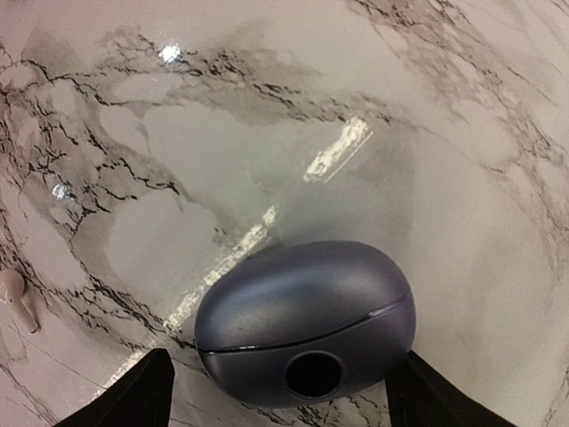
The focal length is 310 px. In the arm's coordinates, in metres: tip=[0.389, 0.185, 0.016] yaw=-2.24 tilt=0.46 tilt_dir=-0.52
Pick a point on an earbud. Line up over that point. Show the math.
Earbud: pixel (12, 276)
Where the gripper would land: (280, 367)
Offset right in the image: about -0.125 m
Offset up in the image: about 0.024 m
Image right, in the arm's axes = (cos(yaw), sin(yaw)) = (cos(-2.24), sin(-2.24)) = (-0.620, -0.784)
Image up, in the arm's axes = (-sin(yaw), cos(yaw)) = (0.784, -0.620)
Move = offset right * image right + offset up * image up = -0.125 * (-0.620, -0.784) + 0.024 * (0.784, -0.620) = (0.096, 0.083) m
Target = tip + move = (0.389, 0.185) + (0.096, 0.083) = (0.485, 0.268) m
Distance to move = sqrt(0.096^2 + 0.083^2) = 0.127 m
Lined up before moving (within 0.02 m)? 0.127 >= 0.02, so no
